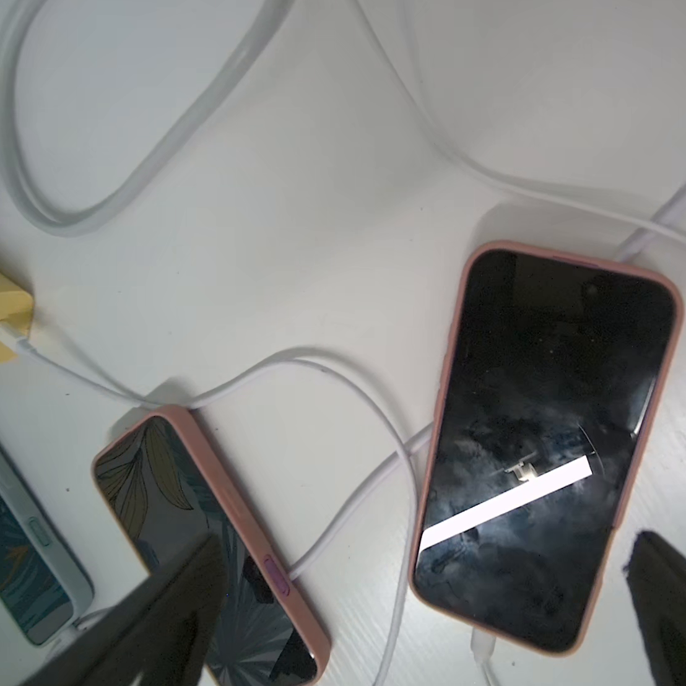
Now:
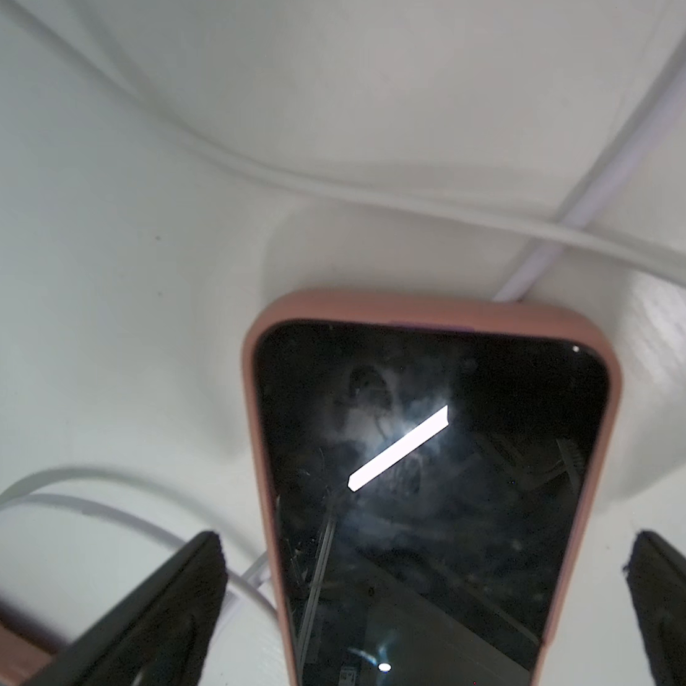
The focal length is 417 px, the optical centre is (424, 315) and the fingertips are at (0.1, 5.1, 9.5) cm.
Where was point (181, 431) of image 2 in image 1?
[394, 332]
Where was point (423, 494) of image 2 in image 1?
[548, 376]
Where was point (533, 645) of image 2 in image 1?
[605, 527]
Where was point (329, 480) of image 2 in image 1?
[490, 359]
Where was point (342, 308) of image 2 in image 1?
[525, 247]
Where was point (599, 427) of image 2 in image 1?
[669, 341]
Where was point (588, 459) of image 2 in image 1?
[660, 364]
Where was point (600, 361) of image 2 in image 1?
[672, 298]
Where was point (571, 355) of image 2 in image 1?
[654, 291]
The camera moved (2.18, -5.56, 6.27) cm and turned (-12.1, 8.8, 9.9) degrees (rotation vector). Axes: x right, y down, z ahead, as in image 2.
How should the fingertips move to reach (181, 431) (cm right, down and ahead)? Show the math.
Match in image 1: (394, 332)
Lens distortion: small
Corrected for the turn = (394, 332) rotated by (12.1, -8.8, -9.9) degrees = (323, 254)
Parallax in y = 254 − 431 = -177 px
Pixels from centre = 254 − 315 = -61 px
Depth = (focal length × move down − pixels from centre × move ahead) / parallax = (417 × (-5.56) − (-61) × 6.27) / (-177) = (-2318.52 − (-382.47)) / (-177) = -1936.05 / (-177) = 10.9 cm
Right of the camera ≈ -6.3 cm
Down from the camera ≈ 2.9 cm
From the fingertips = (right, down, depth) − fingertips = (-6.3, 2.9, 10.9) − (0.1, 5.1, 9.5) = (-6.4, -2.2, 1.4) cm
Is that point where the fingertips would close? no
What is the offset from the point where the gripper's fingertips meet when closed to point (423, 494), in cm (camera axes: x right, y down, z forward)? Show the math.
Match in image 1: (548, 376)
Lens distortion: small
Corrected for the turn = (548, 376) rotated by (12.1, -8.8, -9.9) degrees = (481, 271)
Parallax in y = 271 − 494 = -223 px
Pixels from centre = 271 − 315 = -44 px
Depth = (focal length × move down − pixels from centre × move ahead) / parallax = (417 × (-5.56) − (-44) × 6.27) / (-223) = (-2318.52 − (-275.88)) / (-223) = -2042.64 / (-223) = 9.2 cm
Right of the camera ≈ 0.0 cm
Down from the camera ≈ 3.7 cm
From the fingertips = (right, down, depth) − fingertips = (0.0, 3.7, 9.2) − (0.1, 5.1, 9.5) = (-0.1, -1.4, -0.3) cm
Is that point where the fingertips would close? maybe
